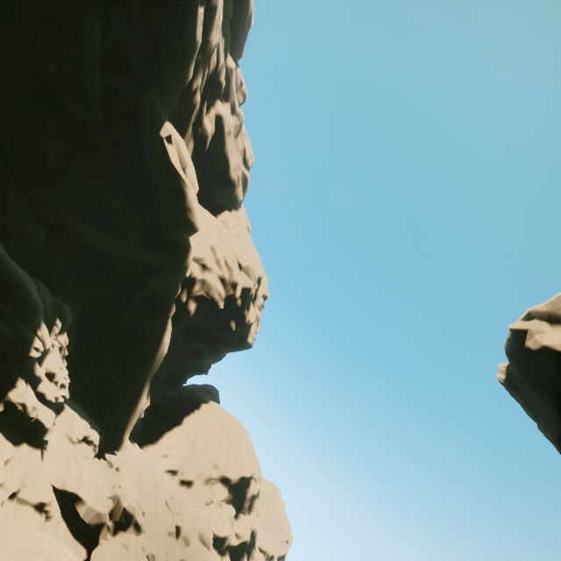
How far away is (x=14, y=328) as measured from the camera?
10820 millimetres

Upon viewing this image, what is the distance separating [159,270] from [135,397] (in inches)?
447

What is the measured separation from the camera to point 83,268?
62.8 feet

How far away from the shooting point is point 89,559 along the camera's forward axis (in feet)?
46.2

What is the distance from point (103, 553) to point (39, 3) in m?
25.2

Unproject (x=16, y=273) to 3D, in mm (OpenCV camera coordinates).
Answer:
(-10857, -270, 11523)

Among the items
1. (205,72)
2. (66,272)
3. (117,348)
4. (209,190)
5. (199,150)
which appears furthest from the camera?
(209,190)

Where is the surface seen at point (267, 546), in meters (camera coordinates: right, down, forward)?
(-1.88, 39.30, 41.44)

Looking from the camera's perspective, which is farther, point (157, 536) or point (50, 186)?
point (157, 536)

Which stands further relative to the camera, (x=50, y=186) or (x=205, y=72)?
(x=205, y=72)

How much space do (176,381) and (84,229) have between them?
27.9 m

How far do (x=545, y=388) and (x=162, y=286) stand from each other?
25418 millimetres

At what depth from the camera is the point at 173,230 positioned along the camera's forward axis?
22.2 m

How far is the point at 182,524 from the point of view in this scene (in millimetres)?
20844

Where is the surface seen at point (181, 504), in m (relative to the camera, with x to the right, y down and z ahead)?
(-7.64, 17.19, 21.53)

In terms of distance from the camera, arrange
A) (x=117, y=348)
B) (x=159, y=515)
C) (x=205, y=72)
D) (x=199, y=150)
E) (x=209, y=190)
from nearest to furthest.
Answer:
(x=159, y=515)
(x=117, y=348)
(x=205, y=72)
(x=199, y=150)
(x=209, y=190)

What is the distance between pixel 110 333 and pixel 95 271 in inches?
208

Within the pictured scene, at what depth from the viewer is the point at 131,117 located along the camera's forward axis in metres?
17.4

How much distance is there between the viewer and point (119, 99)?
53.5 ft

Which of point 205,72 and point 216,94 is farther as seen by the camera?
point 216,94

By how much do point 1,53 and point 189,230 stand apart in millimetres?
12931

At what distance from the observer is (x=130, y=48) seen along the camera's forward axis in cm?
1622

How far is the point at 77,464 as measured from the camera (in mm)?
14250
